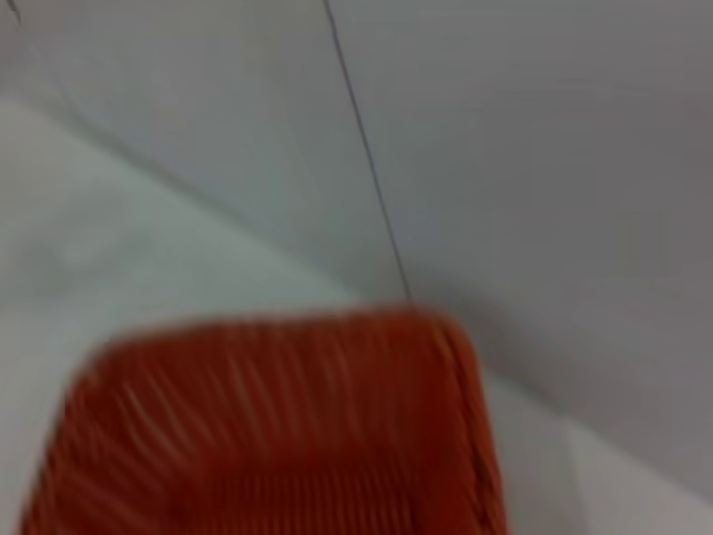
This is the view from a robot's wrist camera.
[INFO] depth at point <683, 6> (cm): 24
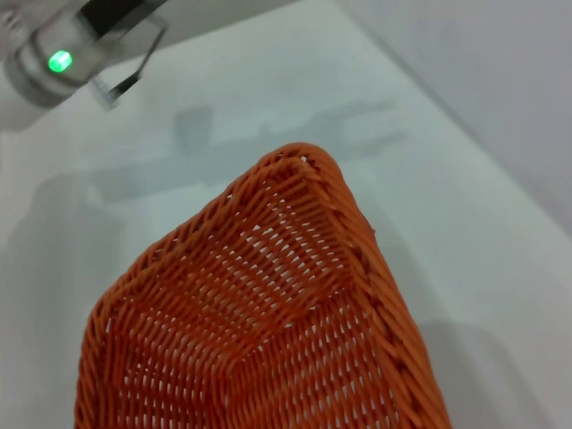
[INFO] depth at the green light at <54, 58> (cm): 45
